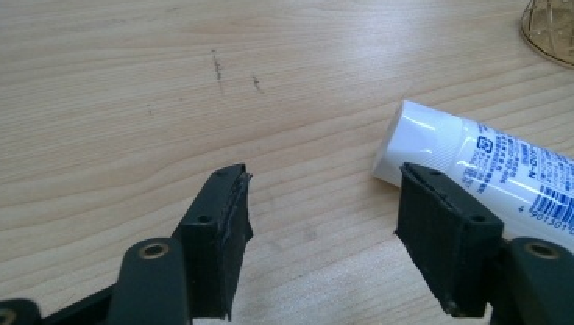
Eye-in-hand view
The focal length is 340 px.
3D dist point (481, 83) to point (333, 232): 13.8 cm.
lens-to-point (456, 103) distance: 19.7 cm.
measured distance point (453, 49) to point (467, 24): 3.4 cm.
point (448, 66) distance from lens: 21.6 cm.
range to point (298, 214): 15.7 cm.
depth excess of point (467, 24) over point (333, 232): 8.9 cm.
